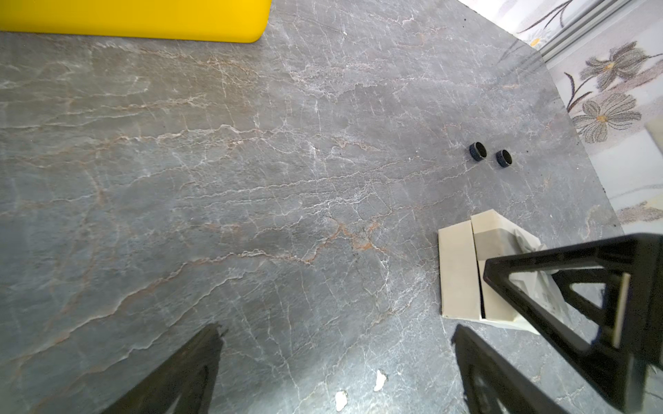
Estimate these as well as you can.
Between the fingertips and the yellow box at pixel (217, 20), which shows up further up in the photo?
The yellow box at pixel (217, 20)
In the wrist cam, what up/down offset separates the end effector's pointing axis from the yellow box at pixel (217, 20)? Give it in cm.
Up 12.1 centimetres
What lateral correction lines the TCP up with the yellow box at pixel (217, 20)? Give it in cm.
Left 8.0 centimetres
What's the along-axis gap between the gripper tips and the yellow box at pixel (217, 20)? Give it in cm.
12.9 centimetres
